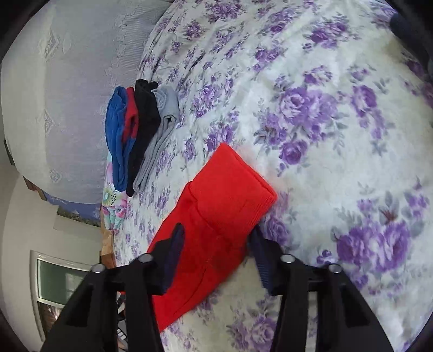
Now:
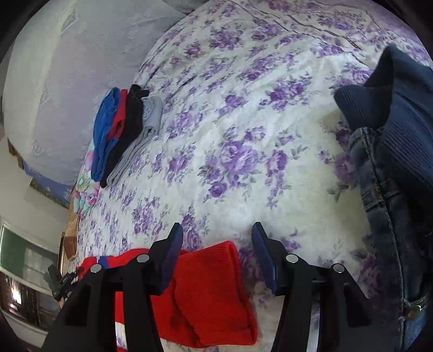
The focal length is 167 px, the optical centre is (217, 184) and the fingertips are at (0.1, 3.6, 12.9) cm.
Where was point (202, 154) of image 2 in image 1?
[252, 118]
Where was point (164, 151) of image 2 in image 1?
[194, 134]
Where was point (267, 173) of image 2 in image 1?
[358, 114]
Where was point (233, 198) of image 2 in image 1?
[322, 156]
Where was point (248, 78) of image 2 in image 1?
[272, 31]
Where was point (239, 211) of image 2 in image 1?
[334, 171]
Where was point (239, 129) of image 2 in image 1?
[293, 76]
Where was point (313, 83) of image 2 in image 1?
[352, 20]
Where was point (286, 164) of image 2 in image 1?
[376, 100]
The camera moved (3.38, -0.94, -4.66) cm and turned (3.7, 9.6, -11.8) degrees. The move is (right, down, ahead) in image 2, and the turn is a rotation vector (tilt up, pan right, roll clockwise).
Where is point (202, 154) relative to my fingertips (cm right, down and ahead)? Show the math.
Match in image 1: (252, 118)
Lens distortion: too large to triangulate
Estimated depth ~ 18.5 cm
Right of the camera = (x - centre x) * depth / focal length = (202 - 217) * 18.5 / 167 = -1.7 cm
Down from the camera = (y - centre y) * depth / focal length = (154 - 184) * 18.5 / 167 = -3.3 cm
From the fingertips = (right, down, depth) - fingertips = (-1.7, -3.3, 18.5) - (0.1, 3.6, 12.9) = (-1.8, -6.9, 5.6) cm
Between the fingers? no
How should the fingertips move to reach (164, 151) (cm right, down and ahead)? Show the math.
Match in image 1: (194, 134)
Lens distortion: too large to triangulate
Estimated depth ~ 26.2 cm
Right of the camera ~ -8.8 cm
Down from the camera ~ -5.4 cm
From the fingertips = (right, down, depth) - fingertips = (-8.8, -5.4, 26.2) - (0.1, 3.6, 12.9) = (-8.9, -9.0, 13.3) cm
Between the fingers? no
